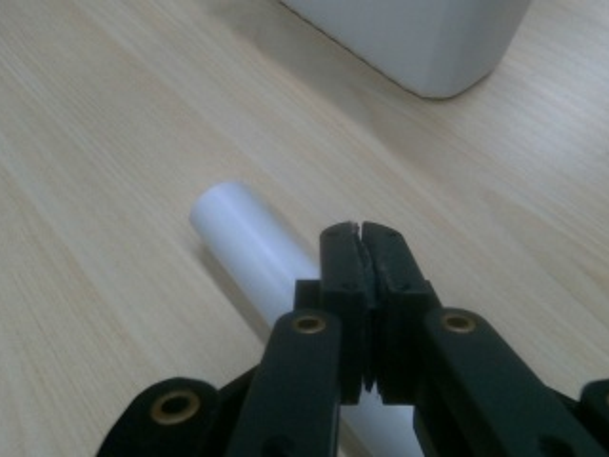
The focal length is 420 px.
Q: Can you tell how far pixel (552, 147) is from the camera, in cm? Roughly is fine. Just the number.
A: 20
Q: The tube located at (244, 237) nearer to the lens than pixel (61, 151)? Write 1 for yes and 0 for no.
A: 1
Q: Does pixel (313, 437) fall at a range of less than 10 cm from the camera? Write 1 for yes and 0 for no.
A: 1
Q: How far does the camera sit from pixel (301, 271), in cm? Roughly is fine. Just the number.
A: 14
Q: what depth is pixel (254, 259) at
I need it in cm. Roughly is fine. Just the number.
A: 14
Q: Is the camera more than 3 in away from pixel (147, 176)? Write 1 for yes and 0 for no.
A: 1
